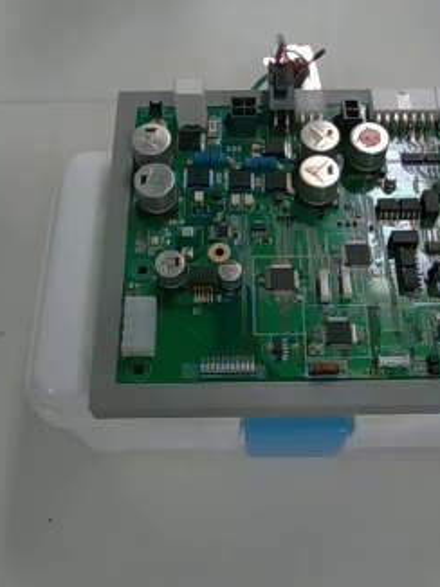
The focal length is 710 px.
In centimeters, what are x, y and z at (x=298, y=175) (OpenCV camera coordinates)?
(3.5, -5.2, 30.9)

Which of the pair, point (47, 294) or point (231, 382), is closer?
point (231, 382)

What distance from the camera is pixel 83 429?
0.369 meters

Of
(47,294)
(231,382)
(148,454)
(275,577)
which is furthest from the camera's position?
(148,454)

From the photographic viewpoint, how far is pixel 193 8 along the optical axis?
22.82 inches

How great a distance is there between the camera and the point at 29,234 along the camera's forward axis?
48.3cm

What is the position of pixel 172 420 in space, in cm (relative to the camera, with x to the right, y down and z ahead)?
(-2.2, 6.0, 34.1)

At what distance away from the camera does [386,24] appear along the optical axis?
565 mm

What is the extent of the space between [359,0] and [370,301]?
384 mm

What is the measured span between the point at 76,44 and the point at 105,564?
0.391 meters

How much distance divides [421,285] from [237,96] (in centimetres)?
12.2

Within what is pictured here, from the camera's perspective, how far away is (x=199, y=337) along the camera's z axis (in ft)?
0.952

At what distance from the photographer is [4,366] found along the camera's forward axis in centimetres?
44.1

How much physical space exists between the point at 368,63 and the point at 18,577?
43.0 centimetres

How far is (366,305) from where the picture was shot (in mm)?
294

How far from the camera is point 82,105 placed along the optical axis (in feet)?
1.751

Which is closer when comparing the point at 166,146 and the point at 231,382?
the point at 231,382

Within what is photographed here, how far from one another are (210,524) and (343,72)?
34.8cm

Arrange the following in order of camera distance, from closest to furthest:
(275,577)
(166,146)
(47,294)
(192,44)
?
1. (166,146)
2. (47,294)
3. (275,577)
4. (192,44)

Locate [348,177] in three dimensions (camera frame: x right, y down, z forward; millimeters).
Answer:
(59, -54, 320)

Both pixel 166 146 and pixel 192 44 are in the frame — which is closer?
pixel 166 146

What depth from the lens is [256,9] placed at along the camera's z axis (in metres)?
0.577

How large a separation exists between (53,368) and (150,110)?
128 mm
